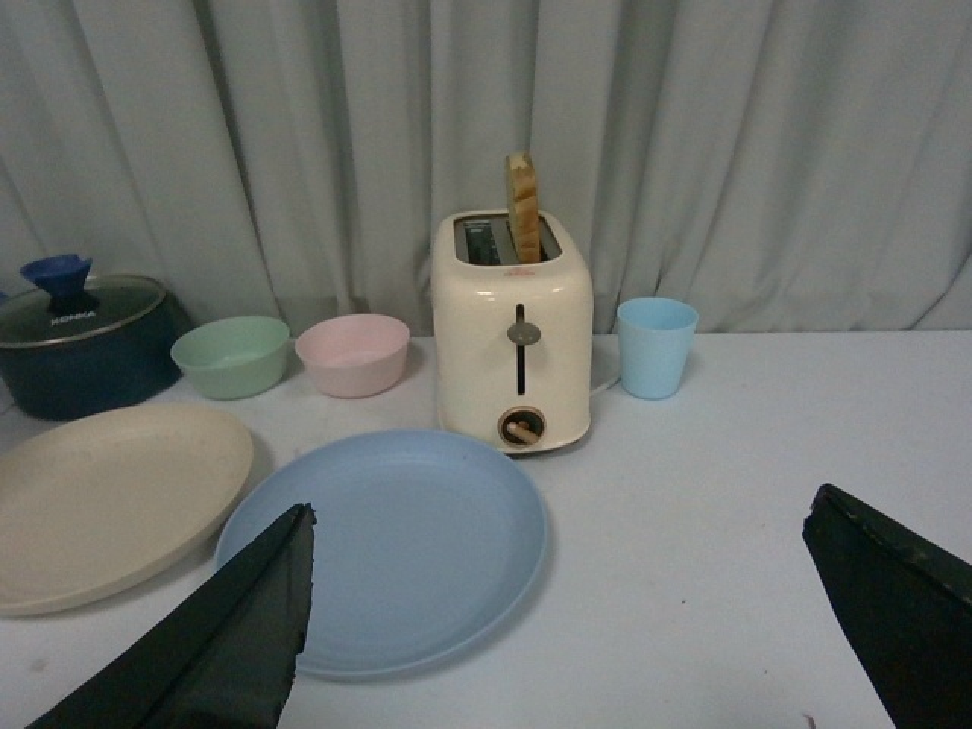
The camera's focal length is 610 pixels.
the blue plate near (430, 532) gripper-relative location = 50 mm to the left / 253 mm down / 248 mm forward.
